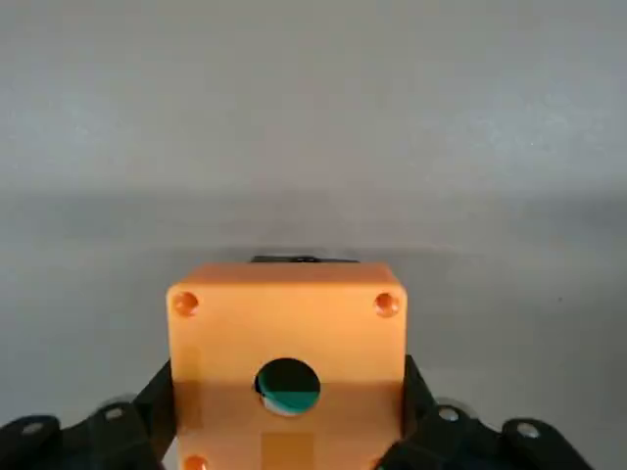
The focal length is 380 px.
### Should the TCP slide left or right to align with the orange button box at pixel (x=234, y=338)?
left

